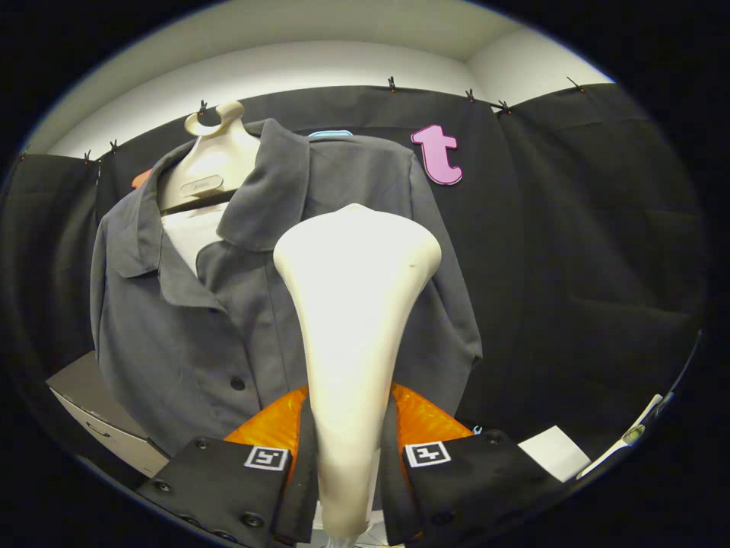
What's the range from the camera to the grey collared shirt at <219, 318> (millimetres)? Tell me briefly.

Close to 175 millimeters.

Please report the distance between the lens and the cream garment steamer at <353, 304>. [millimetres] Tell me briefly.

Looks like 109 millimeters.

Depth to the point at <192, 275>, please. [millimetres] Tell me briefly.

Around 170 millimeters.

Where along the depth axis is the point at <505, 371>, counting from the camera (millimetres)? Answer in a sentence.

It's 963 millimeters away.

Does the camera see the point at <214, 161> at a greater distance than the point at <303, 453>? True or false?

true

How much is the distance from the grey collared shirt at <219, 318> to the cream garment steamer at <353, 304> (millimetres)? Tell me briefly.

Straight line: 136 millimeters.

